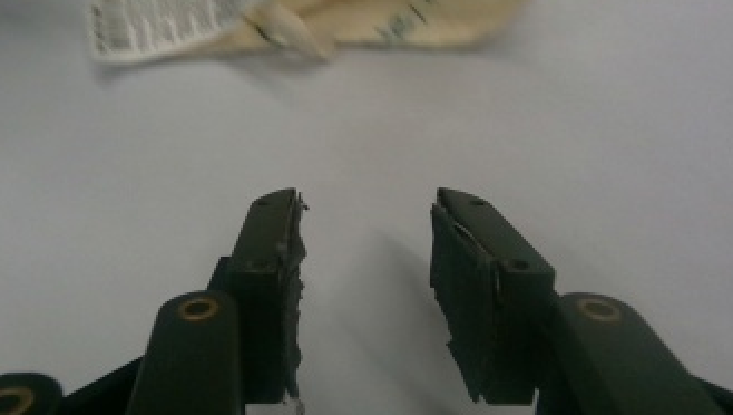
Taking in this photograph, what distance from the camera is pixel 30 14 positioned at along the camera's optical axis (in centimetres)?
18.8

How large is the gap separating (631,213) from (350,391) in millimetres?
92

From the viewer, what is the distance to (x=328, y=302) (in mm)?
134

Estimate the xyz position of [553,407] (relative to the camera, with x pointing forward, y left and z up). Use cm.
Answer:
(7.0, -2.6, -2.8)

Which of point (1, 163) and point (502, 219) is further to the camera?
point (1, 163)

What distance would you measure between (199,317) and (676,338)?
0.394 ft

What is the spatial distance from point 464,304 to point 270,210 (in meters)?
0.040

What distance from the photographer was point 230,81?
6.69 inches

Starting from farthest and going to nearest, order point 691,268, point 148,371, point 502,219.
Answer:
point 691,268 → point 502,219 → point 148,371

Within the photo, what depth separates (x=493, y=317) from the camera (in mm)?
76

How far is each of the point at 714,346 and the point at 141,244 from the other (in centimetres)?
15.7

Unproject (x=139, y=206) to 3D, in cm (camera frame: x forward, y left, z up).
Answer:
(14.8, 7.2, 0.0)

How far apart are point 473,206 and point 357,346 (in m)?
0.054

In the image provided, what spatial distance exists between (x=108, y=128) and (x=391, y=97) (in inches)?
3.91

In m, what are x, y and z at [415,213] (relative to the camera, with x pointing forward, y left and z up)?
(0.146, -0.014, -0.002)

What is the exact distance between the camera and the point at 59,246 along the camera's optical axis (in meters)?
0.141

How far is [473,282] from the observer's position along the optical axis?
8.3 centimetres

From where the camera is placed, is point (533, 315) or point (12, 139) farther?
point (12, 139)

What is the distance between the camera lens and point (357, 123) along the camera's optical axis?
16.0 centimetres

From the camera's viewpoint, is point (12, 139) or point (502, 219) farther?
point (12, 139)

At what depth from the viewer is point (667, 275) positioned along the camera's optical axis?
135mm

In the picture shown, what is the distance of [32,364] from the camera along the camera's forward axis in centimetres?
12.4

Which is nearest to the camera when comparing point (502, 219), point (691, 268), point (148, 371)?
point (148, 371)
